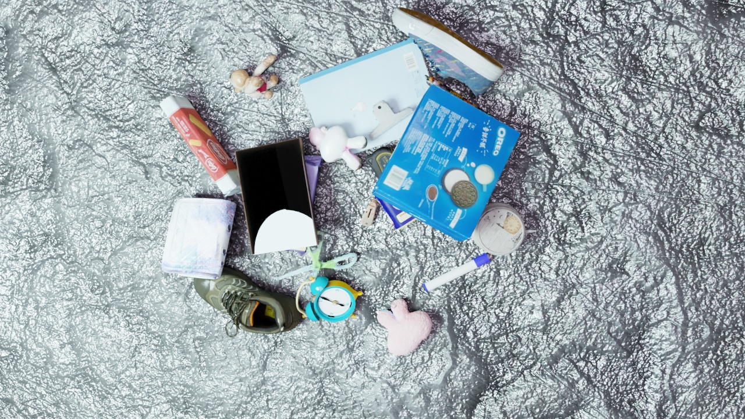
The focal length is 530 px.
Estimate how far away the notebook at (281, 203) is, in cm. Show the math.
Edges: (270, 143), (286, 250)
Real size across the line of sight ≈ 21.1 cm
Apparent size = sqrt((286 - 270)^2 + (250 - 143)^2) = 108 px
Distance from the camera = focal length * real size / apparent size = 530 * 21.1 / 108 = 103.5 cm
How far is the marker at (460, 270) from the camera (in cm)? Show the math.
Edges: (423, 289), (489, 256)
Real size across the line of sight ≈ 14.9 cm
Apparent size = sqrt((489 - 423)^2 + (289 - 256)^2) = 74 px
Distance from the camera = focal length * real size / apparent size = 530 * 14.9 / 74 = 106.7 cm
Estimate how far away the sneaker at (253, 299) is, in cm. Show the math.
Edges: (194, 278), (294, 327)
Real size across the line of sight ≈ 22.3 cm
Apparent size = sqrt((294 - 194)^2 + (327 - 278)^2) = 111 px
Distance from the camera = focal length * real size / apparent size = 530 * 22.3 / 111 = 106.5 cm
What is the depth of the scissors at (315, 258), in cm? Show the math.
Edges: (321, 231), (279, 279)
Real size across the line of sight ≈ 13.0 cm
Apparent size = sqrt((321 - 279)^2 + (279 - 231)^2) = 64 px
Distance from the camera = focal length * real size / apparent size = 530 * 13.0 / 64 = 107.7 cm
